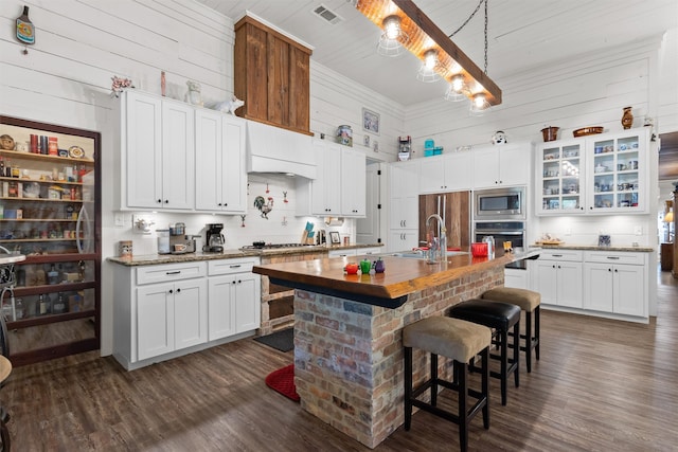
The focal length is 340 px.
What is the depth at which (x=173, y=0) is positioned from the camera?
12.5 feet

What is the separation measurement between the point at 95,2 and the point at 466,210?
5.52 meters

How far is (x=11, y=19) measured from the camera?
9.44ft

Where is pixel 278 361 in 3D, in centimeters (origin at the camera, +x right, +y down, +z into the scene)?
(-57, 127, 321)

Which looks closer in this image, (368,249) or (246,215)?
(246,215)

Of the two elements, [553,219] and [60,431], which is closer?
[60,431]

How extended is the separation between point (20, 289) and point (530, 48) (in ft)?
22.0

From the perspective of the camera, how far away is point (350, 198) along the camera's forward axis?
5688 mm

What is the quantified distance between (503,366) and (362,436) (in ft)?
3.68

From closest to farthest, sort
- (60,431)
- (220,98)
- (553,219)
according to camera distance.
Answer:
(60,431) → (220,98) → (553,219)

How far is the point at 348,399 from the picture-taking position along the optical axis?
2.07 meters

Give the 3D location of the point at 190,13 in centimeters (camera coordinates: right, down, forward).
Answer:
(-173, -247, 396)

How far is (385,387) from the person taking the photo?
2037mm

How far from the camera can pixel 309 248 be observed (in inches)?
176

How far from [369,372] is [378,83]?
18.0 ft

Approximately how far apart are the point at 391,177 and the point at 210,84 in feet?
12.6

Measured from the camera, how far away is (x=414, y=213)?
21.4ft

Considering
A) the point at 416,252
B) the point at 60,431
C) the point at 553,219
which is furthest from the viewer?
the point at 553,219

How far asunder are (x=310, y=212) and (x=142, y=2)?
3.09 metres

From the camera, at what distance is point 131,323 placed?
298cm

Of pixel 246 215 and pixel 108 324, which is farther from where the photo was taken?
pixel 246 215

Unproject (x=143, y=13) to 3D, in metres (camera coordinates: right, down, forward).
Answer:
(-2.06, -2.24, 3.59)

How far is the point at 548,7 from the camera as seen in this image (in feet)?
13.3
